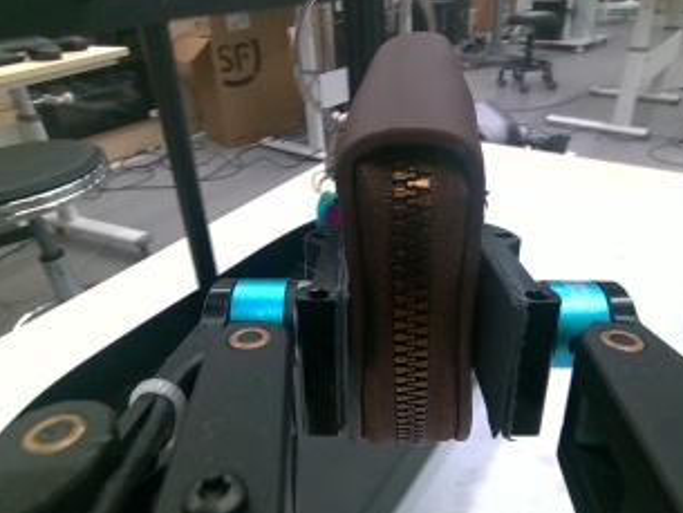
**What's the distance from my viewpoint to the spot at pixel (509, 169)? In centimetres, please. Leave out the unit.**
47.6

**If I'm looking through this camera, how far away is the wallet at (410, 249)? In centimetres, please. Leave out the unit.**
7.9

**The spot at pixel (522, 451) and the spot at pixel (375, 45): which one is nearer to the camera?**
spot at pixel (522, 451)

